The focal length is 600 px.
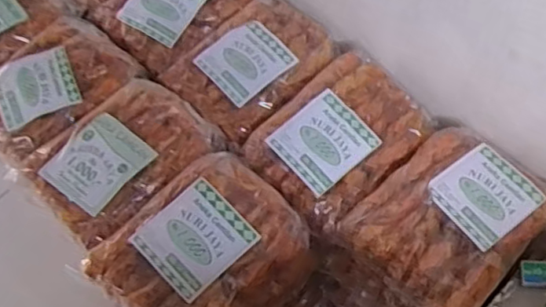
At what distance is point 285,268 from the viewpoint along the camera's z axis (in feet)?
2.120

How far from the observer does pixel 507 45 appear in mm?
593

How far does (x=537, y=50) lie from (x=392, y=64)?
0.713ft

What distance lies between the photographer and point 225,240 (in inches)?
24.24

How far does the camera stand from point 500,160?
64.6 centimetres

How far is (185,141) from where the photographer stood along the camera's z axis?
0.708m

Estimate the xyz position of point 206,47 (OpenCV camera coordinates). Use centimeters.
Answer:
(-8.6, -13.8, 80.9)

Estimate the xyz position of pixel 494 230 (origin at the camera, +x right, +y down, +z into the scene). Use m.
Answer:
(0.231, 0.080, 0.600)

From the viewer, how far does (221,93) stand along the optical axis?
2.533 ft

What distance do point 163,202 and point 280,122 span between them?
16.7 centimetres

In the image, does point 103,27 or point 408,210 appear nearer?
point 408,210

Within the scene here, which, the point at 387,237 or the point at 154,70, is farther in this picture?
the point at 154,70

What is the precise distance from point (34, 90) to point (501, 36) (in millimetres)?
560

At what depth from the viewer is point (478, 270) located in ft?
1.944

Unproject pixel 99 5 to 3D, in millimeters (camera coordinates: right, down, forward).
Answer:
(-245, -210, 899)

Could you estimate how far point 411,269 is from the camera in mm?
596

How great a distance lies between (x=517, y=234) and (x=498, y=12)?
22.6cm

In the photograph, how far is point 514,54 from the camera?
23.25 inches

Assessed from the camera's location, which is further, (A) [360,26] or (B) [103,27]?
(B) [103,27]

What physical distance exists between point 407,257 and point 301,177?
15.2 centimetres

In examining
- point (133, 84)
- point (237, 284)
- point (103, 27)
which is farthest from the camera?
point (103, 27)

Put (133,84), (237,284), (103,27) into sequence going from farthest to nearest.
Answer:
(103,27) > (133,84) > (237,284)

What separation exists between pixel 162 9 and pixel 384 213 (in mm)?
436
